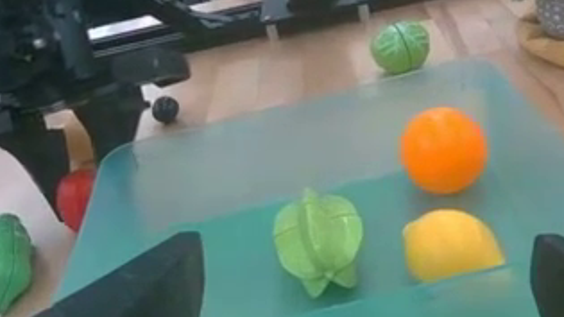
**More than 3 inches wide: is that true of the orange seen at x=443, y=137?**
No.

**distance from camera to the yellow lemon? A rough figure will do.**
About 11 inches.

